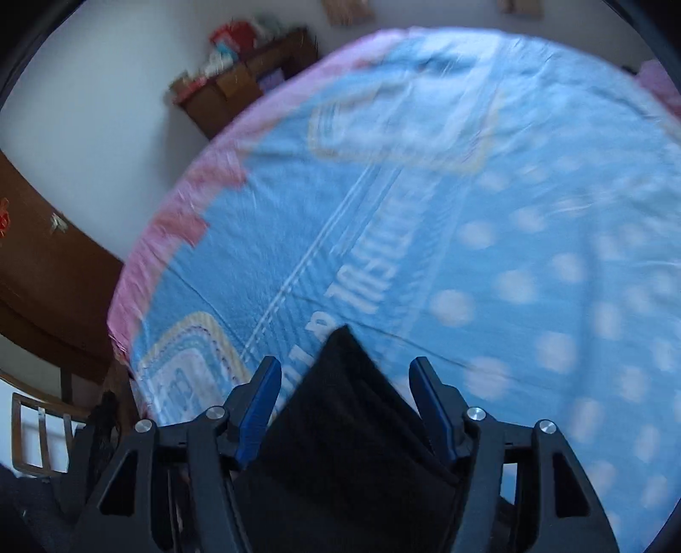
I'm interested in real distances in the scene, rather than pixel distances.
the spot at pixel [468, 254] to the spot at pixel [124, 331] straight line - 55.5 centimetres
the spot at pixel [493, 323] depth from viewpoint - 16.7 centimetres
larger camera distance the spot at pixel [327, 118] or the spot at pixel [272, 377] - the spot at pixel [327, 118]
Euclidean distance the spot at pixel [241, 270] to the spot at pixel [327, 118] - 32.1 centimetres
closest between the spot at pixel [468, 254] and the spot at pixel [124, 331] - the spot at pixel [468, 254]
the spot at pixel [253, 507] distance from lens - 15.9 centimetres
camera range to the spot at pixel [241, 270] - 29.2 centimetres
